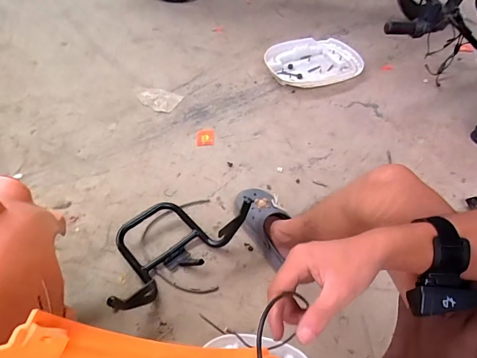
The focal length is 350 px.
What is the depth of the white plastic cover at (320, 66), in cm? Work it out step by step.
Endpoints: (268, 70), (360, 55)
True span ~ 35.0 cm
Apparent span = sqrt((360 - 268)**2 + (70 - 55)**2) = 93 px
Distance from the camera = focal length * true span / apparent span = 350 * 35.0 / 93 = 131.7 cm
